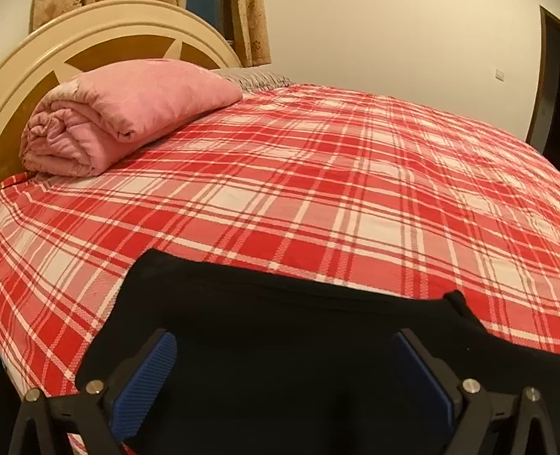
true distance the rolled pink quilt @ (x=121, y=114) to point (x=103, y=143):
70 millimetres.
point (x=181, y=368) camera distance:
129 millimetres.
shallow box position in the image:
No shallow box visible.
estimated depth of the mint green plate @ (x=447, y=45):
Not in the image.
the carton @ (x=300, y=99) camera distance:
Not in frame.
